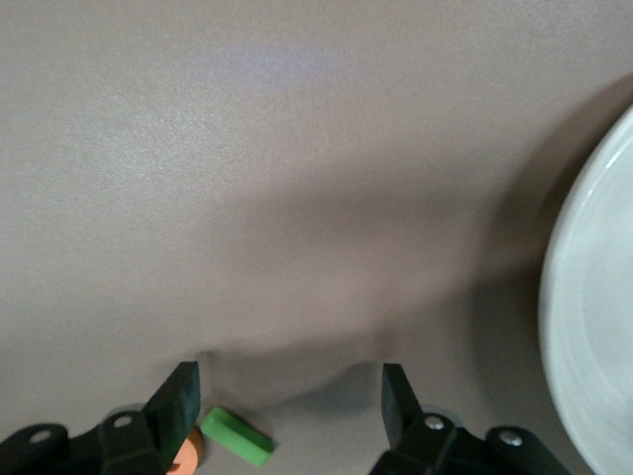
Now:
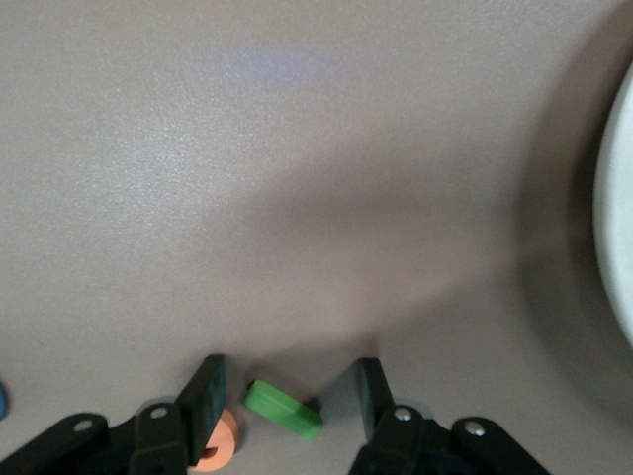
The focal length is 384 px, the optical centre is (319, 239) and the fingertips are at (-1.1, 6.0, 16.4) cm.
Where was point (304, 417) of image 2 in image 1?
[255, 443]
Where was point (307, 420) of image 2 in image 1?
[258, 446]
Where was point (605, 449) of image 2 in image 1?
out of view
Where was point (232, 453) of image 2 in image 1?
[194, 468]
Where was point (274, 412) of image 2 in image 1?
[227, 439]
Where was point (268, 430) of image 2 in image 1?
[222, 452]
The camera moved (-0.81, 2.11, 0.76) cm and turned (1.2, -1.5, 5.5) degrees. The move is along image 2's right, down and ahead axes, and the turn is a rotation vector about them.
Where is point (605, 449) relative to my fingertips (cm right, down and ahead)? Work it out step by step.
Match in image 1: out of view, so can't triangulate
Estimated depth ≈ 15.7 cm
Right of the camera ≈ 11.8 cm
Down from the camera ≈ 8.7 cm
From the fingertips = (right, down, depth) − fingertips = (11.8, 8.7, 15.7) − (-1.1, 6.0, 16.4) = (12.9, 2.7, -0.7) cm
Between the fingers? no
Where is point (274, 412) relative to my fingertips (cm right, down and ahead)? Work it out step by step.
Match in image 1: (227, 439)
Lens distortion: small
Corrected for the turn = (227, 439) rotated by (-1.2, 1.5, -5.5) degrees = (257, 456)
Parallax in y = 456 − 412 = 44 px
Pixels from centre = 456 − 239 = 217 px
Depth = (focal length × move down − pixels from centre × move ahead) / parallax = (384 × 2.11 − 217 × 0.76) / 44 = (810.24 − 164.92) / 44 = 645.32 / 44 = 14.7 cm
Right of the camera = (x − centre x) × depth / focal length = (274 − 319) × 14.7 / 384 = -1.7 cm
Down from the camera = (y − centre y) × depth / focal length = (412 − 239) × 14.7 / 384 = 6.6 cm
From the fingertips = (right, down, depth) − fingertips = (-1.7, 6.6, 14.7) − (-1.1, 6.0, 16.4) = (-0.6, 0.6, -1.7) cm
Between the fingers? yes
